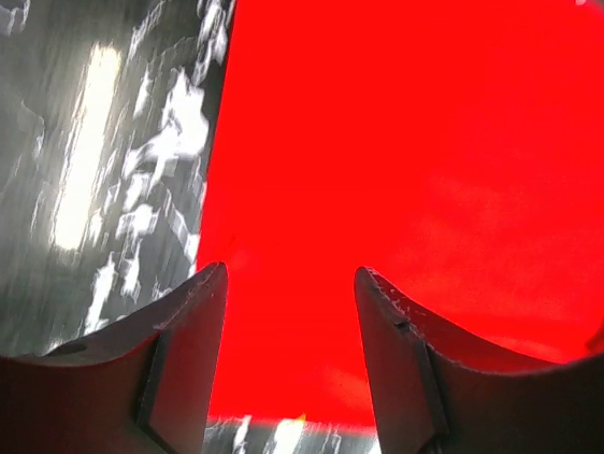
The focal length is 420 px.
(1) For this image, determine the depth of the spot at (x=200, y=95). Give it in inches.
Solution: 8.8in
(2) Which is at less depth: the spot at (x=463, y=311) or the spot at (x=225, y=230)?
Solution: The spot at (x=225, y=230)
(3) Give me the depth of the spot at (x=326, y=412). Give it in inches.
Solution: 13.5in
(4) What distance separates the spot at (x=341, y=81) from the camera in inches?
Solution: 9.3in
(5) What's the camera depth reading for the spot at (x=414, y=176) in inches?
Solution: 10.6in
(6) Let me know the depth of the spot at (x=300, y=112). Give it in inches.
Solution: 9.4in
